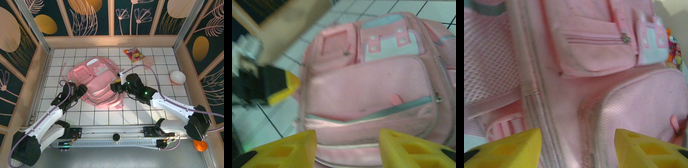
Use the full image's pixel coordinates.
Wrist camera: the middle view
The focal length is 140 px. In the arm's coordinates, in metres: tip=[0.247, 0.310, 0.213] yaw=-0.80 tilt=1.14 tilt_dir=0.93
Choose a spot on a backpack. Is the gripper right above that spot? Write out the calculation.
Backpack: at (372, 87)
Spot straight below the gripper: (376, 162)
Gap right in the picture ≈ 0.012 m (measured parallel to the ground, though from here the point appears left of the landing spot)
Gap up in the picture ≈ 0.108 m
Picture right, in the arm's axes = (cos(yaw), sin(yaw)) = (cos(-0.80), sin(-0.80)) = (0.697, -0.717)
Picture up, in the arm's axes = (-sin(yaw), cos(yaw)) = (0.717, 0.697)
Move = gap right × picture right + gap up × picture up = 0.012 × (0.697, -0.717) + 0.108 × (0.717, 0.697) = (0.086, 0.067) m
New position = tip + move = (0.247, 0.310) + (0.086, 0.067) = (0.333, 0.377) m
Length of the move = √(0.086² + 0.067²) = 0.109 m
Lined up (within 0.02 m)? 0.109 ≥ 0.02, so no
